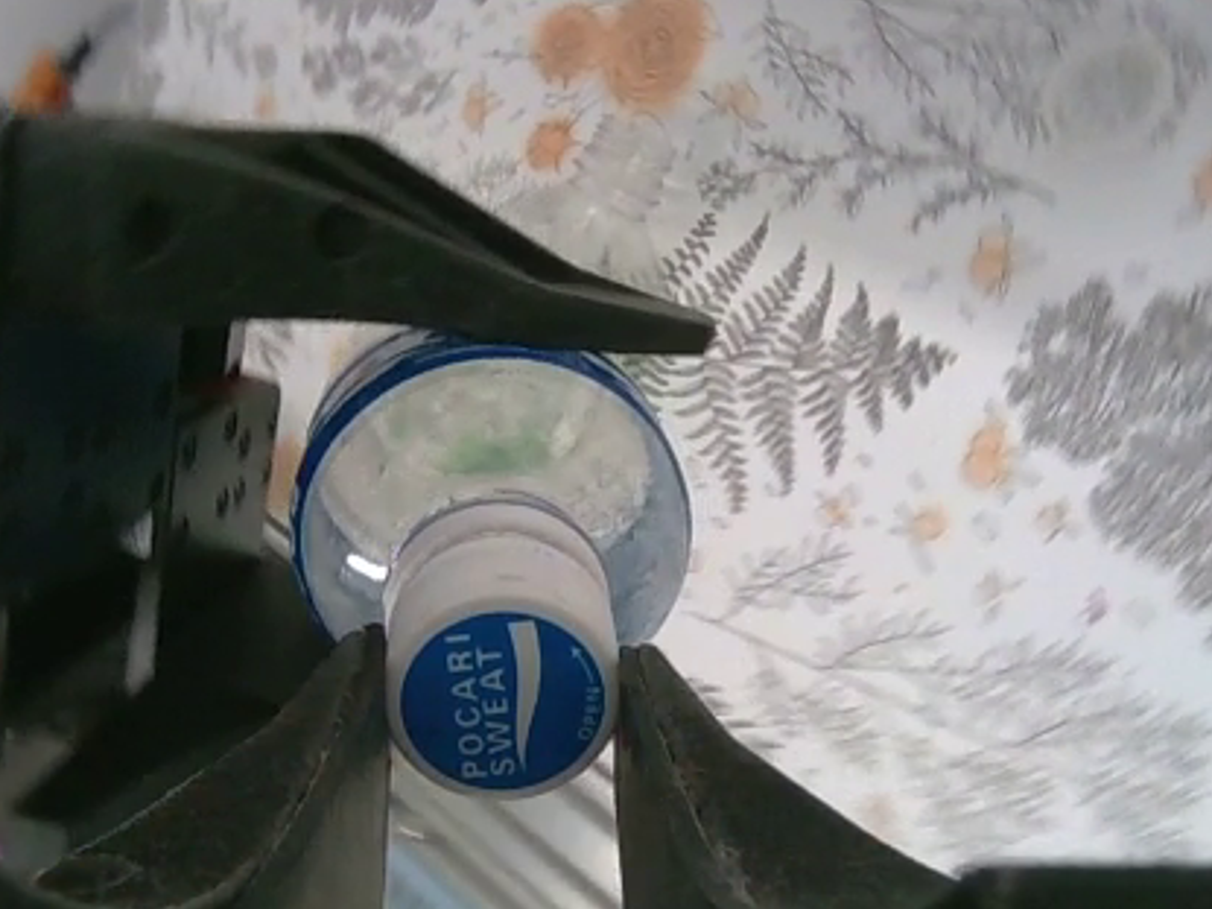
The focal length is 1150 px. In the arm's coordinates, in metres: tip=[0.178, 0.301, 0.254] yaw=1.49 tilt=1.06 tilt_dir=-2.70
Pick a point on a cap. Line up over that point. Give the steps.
Cap: pixel (495, 697)
Spot straight below the gripper: (509, 660)
Offset right in the picture: about 0.020 m
Offset up in the picture: about 0.001 m
Picture right, in the arm's axes = (cos(yaw), sin(yaw)) = (cos(1.49), sin(1.49)) = (0.081, 0.997)
Picture up, in the arm's axes = (-sin(yaw), cos(yaw)) = (-0.997, 0.081)
Move = offset right * picture right + offset up * picture up = 0.020 * (0.081, 0.997) + 0.001 * (-0.997, 0.081) = (0.001, 0.020) m
New position = tip + move = (0.178, 0.301) + (0.001, 0.020) = (0.179, 0.321) m
Length of the move = sqrt(0.001^2 + 0.020^2) = 0.02002 m
Lined up before the move (within 0.02 m)? 0.02002 >= 0.02, so no
